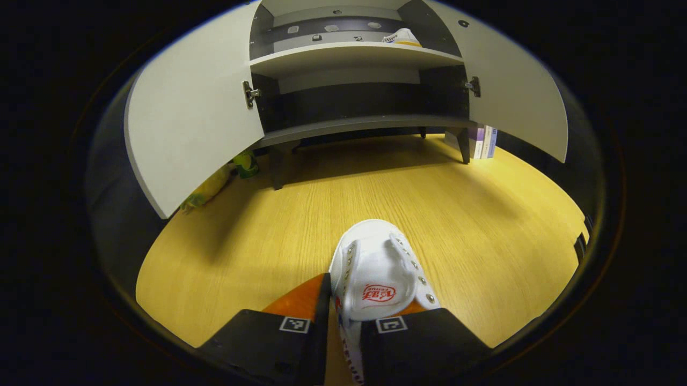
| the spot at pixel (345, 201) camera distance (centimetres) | 29.8 |
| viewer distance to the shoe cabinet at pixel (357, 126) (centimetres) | 28.9 |
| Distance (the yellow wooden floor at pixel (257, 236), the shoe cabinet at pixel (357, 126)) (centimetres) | 27.7 |
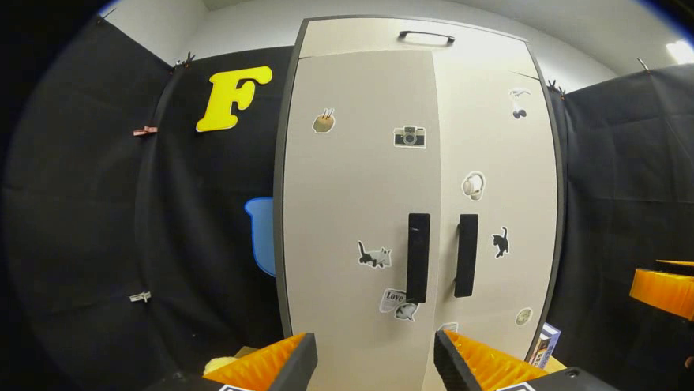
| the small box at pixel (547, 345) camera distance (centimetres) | 38.0 |
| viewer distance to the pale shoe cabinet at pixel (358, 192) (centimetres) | 37.2 |
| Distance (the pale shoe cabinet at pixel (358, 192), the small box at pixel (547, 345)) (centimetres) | 65.9 |
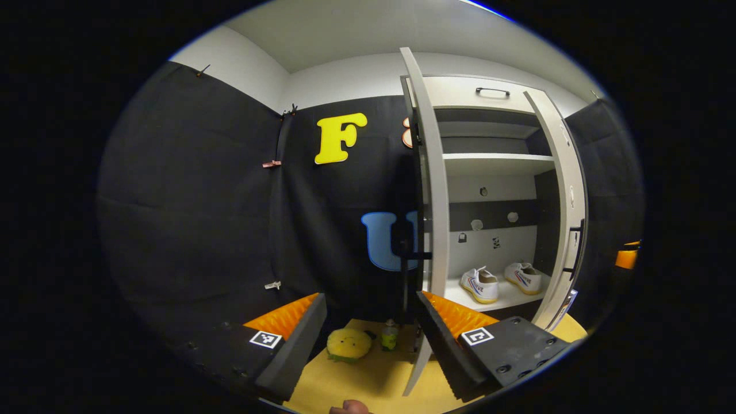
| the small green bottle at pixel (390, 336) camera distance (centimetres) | 52.7 |
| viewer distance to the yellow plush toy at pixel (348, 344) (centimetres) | 47.6 |
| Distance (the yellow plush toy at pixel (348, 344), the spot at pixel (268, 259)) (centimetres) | 59.0 |
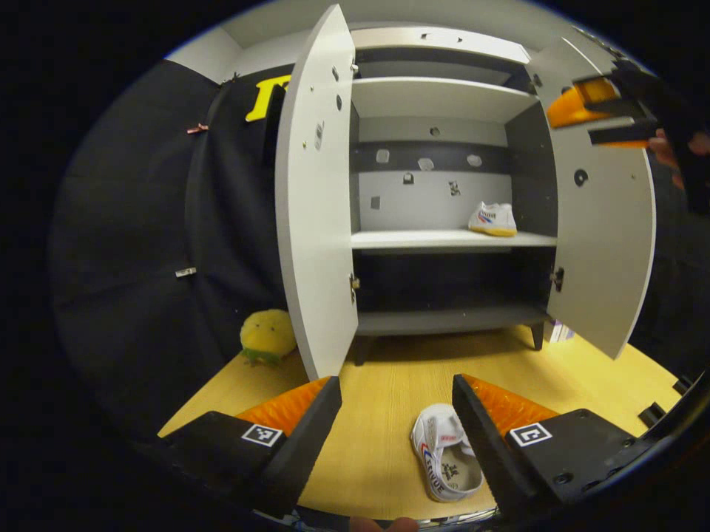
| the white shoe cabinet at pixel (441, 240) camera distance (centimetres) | 42.7 |
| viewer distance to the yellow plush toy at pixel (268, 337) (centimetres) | 54.2 |
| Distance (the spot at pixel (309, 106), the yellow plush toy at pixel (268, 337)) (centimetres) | 54.6 |
